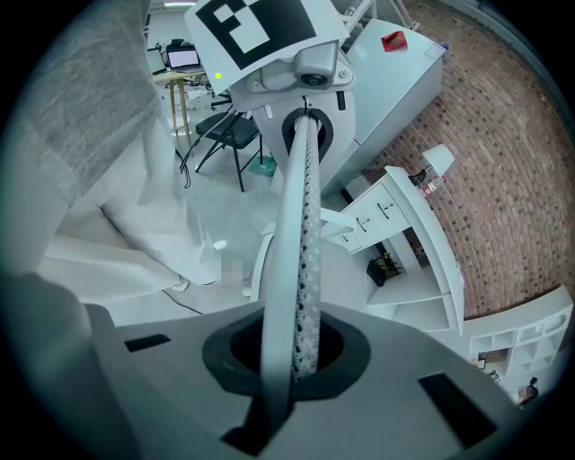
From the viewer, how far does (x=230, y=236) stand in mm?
863

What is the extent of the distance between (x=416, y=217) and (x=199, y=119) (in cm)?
233.9

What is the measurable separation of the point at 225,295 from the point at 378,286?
138.5cm

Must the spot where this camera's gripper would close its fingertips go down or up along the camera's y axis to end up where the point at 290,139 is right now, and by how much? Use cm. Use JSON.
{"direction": "up", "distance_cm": 14.3}

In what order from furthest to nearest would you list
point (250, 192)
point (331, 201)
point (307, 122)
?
point (331, 201), point (250, 192), point (307, 122)

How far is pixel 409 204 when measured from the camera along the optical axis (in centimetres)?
58.6

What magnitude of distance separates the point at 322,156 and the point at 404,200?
76.2cm

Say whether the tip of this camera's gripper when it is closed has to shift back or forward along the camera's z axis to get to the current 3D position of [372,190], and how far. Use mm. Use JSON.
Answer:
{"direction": "forward", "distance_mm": 626}

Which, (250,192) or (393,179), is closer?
(393,179)

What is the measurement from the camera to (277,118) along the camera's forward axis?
10.4 cm

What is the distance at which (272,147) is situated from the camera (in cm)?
12.9

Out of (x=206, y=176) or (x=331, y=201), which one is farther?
(x=331, y=201)

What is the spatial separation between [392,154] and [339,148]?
1.443 m

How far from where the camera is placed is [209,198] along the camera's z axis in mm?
913

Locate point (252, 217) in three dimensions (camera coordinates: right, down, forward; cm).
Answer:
(-28.5, -9.5, 97.8)

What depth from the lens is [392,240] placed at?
1.078 m

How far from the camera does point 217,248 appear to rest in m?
0.801

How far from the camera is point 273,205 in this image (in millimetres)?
1097

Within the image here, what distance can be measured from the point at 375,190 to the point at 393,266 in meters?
1.056

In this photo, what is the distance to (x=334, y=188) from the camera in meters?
1.312

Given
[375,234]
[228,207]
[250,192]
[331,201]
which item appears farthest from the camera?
[331,201]

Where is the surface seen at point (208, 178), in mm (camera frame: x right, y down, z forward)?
(-668, -429, 970)

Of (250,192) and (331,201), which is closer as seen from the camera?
(250,192)

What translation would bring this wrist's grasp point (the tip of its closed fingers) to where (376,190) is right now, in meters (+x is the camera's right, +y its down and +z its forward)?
(0.521, -0.290, 0.603)

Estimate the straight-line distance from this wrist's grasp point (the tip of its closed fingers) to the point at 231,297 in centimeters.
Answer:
78.5

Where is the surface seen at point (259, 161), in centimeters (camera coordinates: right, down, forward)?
(-31.3, -69.6, 124.9)

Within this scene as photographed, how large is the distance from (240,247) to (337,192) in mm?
1252
